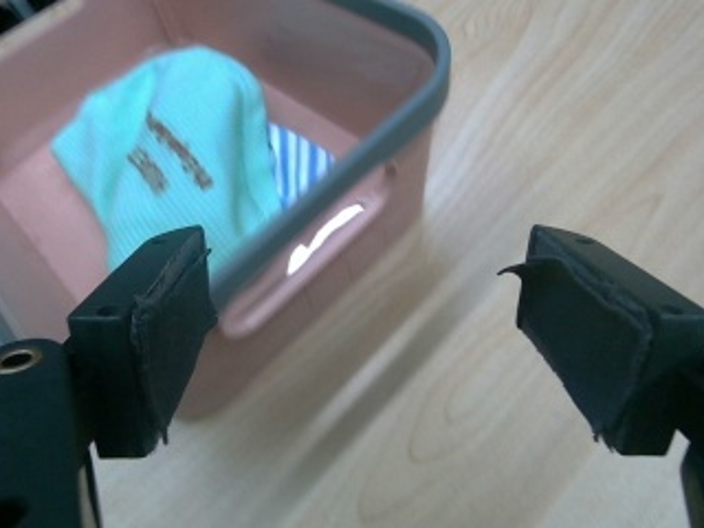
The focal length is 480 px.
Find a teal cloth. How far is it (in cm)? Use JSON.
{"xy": [161, 148], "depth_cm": 23.5}
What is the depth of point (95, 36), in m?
0.322
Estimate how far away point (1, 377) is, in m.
0.064
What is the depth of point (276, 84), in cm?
30.7
